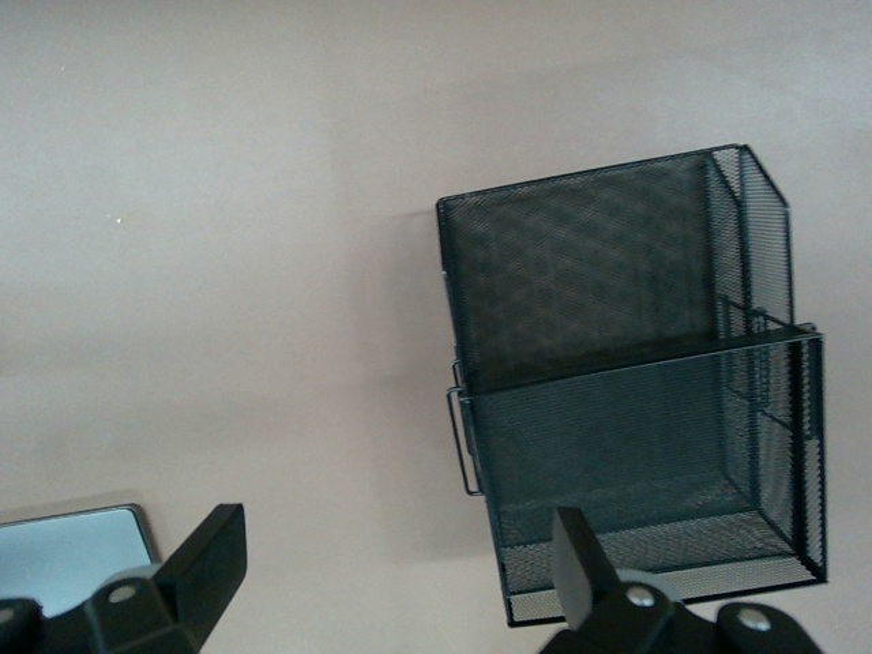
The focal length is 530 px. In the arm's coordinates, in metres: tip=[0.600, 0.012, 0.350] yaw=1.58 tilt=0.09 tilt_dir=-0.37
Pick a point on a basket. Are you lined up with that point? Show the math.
Basket: pixel (641, 387)
Going straight down, the gripper lands at: (437, 316)
Offset right in the image ≈ 0.200 m
Offset up in the image ≈ -0.073 m
Image right, in the arm's axes = (cos(yaw), sin(yaw)) = (cos(1.58), sin(1.58)) = (-0.009, 1.000)
Image up, in the arm's axes = (-sin(yaw), cos(yaw)) = (-1.000, -0.009)
Move = offset right × image right + offset up × image up = 0.200 × (-0.009, 1.000) + (-0.073) × (-1.000, -0.009) = (0.071, 0.201) m
Target = tip + move = (0.600, 0.012) + (0.071, 0.201) = (0.671, 0.213) m
Length of the move = √(0.071² + 0.201²) = 0.213 m
Lined up (within 0.02 m)? 0.213 ≥ 0.02, so no
